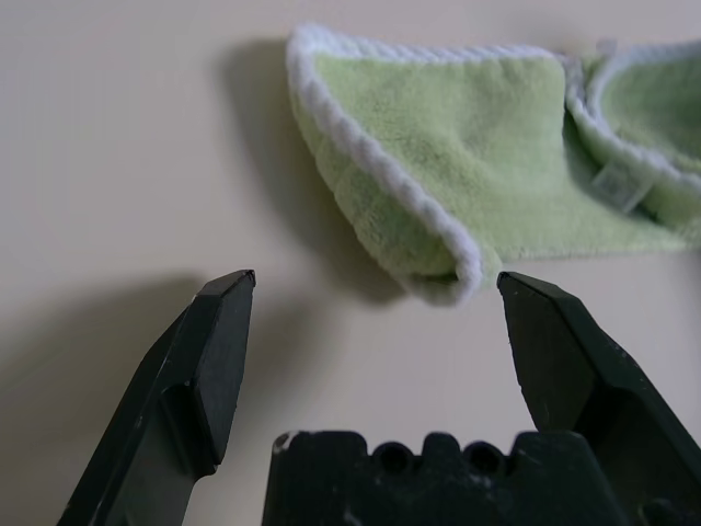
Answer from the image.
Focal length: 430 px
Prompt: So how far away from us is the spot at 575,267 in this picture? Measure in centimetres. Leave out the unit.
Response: 21.6

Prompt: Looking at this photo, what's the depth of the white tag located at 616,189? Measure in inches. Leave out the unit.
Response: 8.8

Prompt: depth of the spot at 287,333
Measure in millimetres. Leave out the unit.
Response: 144

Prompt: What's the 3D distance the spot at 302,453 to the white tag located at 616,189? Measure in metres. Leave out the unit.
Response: 0.229

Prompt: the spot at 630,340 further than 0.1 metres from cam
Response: yes

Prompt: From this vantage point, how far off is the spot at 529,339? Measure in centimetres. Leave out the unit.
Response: 10.5

